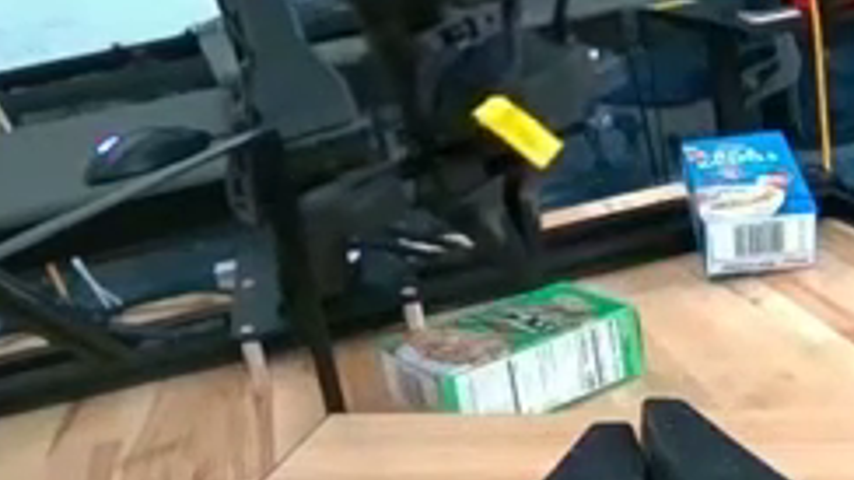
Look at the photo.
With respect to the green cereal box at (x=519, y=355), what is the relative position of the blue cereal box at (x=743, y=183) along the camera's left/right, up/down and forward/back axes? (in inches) right by 5.5, up by 3.8, forward by 6.6
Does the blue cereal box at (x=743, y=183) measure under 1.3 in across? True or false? False.
